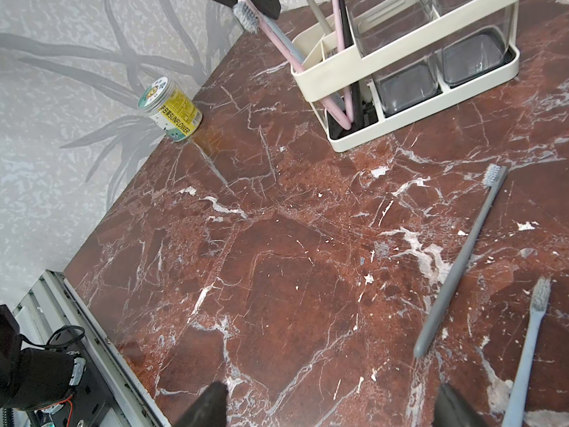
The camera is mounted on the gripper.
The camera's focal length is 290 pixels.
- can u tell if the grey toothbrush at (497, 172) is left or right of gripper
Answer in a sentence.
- In the photo, the grey toothbrush at (497, 172) is found to the right of the gripper.
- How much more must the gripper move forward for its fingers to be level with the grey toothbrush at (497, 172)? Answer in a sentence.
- The approach-axis offset between the TCP and the grey toothbrush at (497, 172) is 208 millimeters.
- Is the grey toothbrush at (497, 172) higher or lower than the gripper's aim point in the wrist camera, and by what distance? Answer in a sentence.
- In the gripper's own frame, the grey toothbrush at (497, 172)'s up/down displacement from the approach line is 8 millimeters up.
